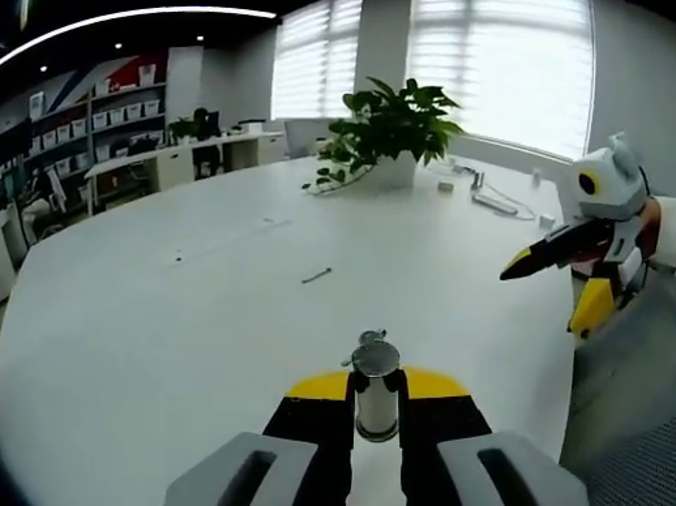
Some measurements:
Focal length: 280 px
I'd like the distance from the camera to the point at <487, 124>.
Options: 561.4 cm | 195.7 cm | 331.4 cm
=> 195.7 cm
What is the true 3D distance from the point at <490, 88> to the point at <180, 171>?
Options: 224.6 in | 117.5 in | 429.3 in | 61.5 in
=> 117.5 in
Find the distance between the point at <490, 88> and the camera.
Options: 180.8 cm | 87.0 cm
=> 180.8 cm
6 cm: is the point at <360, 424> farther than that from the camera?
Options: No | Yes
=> Yes
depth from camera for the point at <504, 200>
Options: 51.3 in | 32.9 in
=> 32.9 in
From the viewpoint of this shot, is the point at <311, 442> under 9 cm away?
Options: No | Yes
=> Yes
